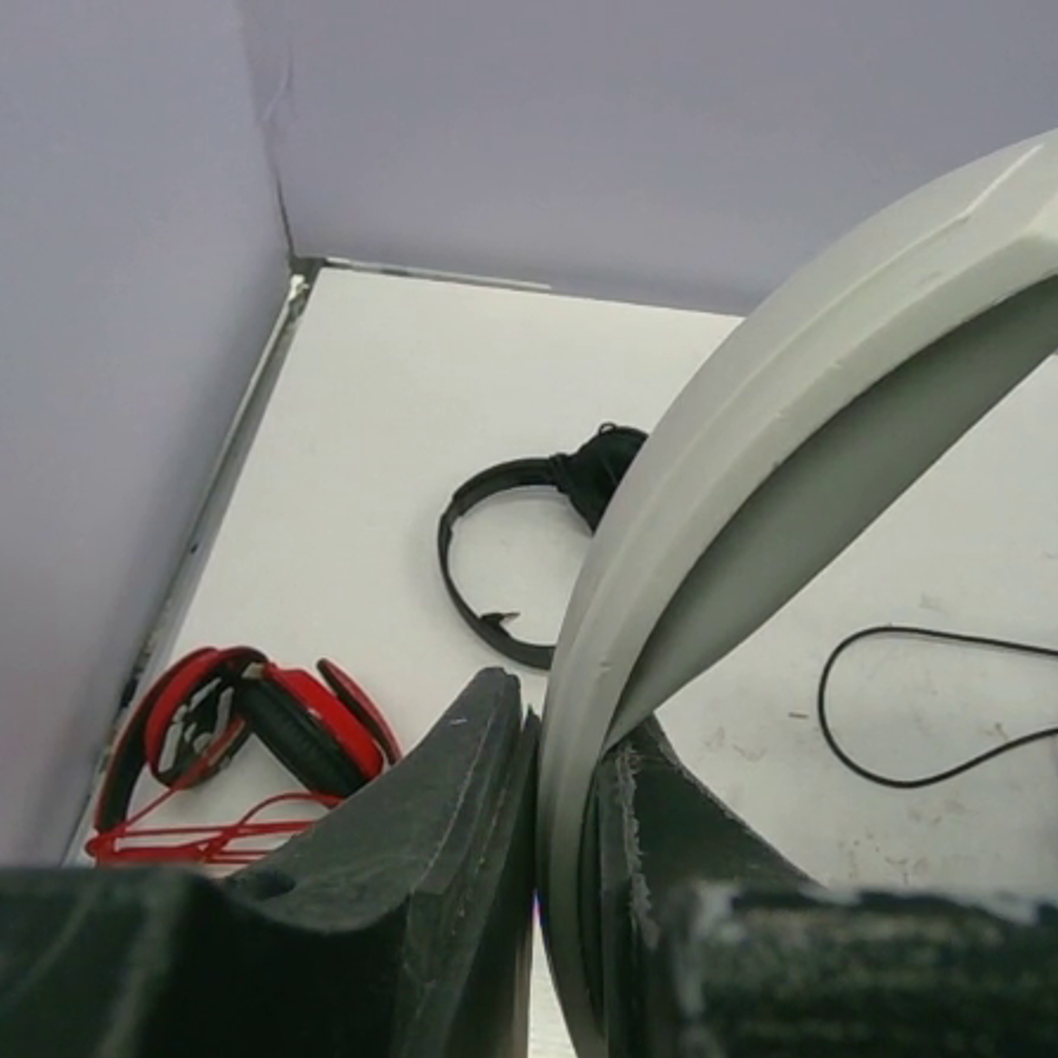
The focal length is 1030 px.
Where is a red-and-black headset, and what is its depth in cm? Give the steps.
Position in the image: (226, 697)
Endpoints: (115, 746), (375, 707)
Size in the image = √((375 - 115)² + (746 - 707)²) = 263 px
True size ≈ 13.7 cm
Distance from the camera = focal length · true size / size in the image = 1030 · 13.7 / 263 = 53.7 cm
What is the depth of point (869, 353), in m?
0.090
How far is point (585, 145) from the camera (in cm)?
72.8
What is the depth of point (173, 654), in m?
0.639
